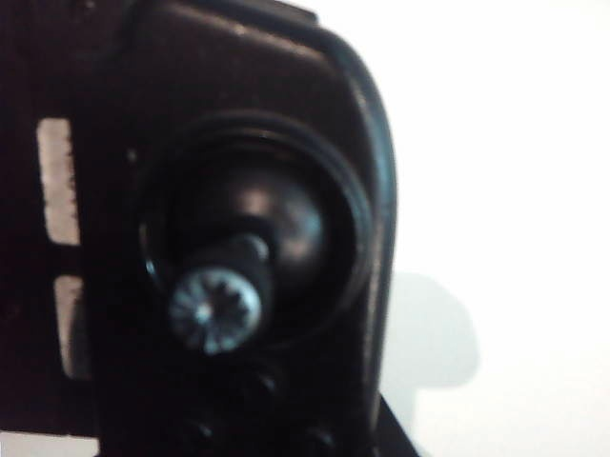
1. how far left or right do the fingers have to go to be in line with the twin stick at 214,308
0.004m left.
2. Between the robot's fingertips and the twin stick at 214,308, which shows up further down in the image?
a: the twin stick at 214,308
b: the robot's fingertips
b
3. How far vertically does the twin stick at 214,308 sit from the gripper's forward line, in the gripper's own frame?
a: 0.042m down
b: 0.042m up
b
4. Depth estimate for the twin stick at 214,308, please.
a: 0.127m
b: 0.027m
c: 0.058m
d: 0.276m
c
